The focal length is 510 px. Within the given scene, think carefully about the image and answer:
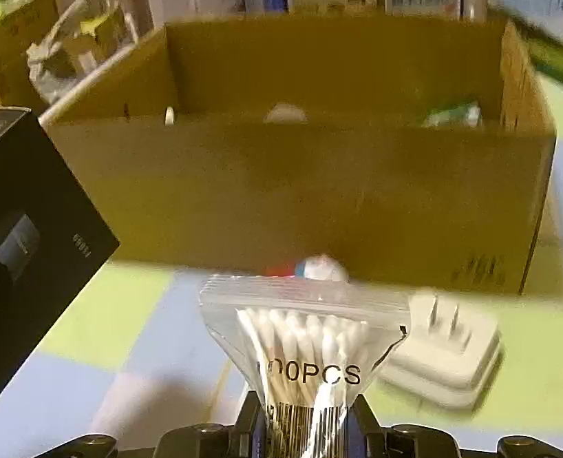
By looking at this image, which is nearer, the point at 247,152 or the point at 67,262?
the point at 67,262

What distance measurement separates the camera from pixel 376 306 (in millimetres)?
152

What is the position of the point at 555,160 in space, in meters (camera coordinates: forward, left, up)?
(0.449, -0.264, 0.072)

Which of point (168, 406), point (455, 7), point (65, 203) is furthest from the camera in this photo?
point (455, 7)

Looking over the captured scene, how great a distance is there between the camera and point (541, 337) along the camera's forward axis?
29.4 centimetres

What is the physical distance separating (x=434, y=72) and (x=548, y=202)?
0.15 meters

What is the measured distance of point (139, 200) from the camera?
0.35m

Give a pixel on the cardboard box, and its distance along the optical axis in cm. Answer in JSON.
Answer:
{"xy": [306, 193], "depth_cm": 31.0}

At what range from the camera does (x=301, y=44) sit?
1.516ft

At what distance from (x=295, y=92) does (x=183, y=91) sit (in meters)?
0.12

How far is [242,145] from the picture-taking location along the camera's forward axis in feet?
0.98

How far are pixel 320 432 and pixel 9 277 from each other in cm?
12.6

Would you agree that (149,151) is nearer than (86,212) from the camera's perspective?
No

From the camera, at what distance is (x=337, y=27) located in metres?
0.44

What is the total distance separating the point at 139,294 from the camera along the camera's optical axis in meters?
0.37

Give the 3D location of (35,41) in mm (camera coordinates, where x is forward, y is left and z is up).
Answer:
(1272, 692, 541)

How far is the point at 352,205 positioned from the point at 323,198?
0.02 m

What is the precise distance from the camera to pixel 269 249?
350 mm

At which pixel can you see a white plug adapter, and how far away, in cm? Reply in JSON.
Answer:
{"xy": [444, 358], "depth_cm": 26.0}
